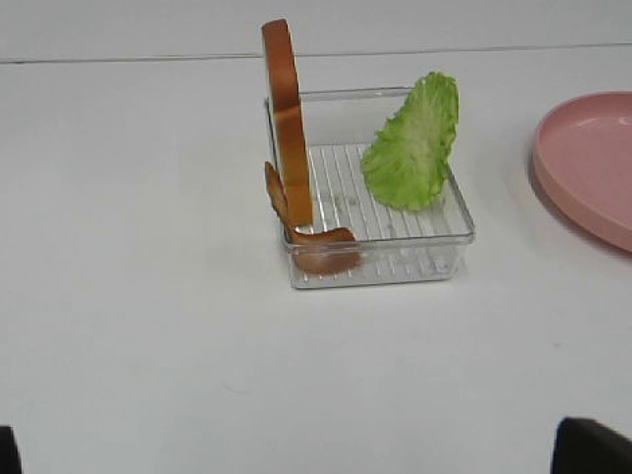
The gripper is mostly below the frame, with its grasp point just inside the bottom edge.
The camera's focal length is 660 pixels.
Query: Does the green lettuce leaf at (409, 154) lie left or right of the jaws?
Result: Right.
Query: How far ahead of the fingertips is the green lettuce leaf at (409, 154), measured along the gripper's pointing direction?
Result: Still 434 millimeters.
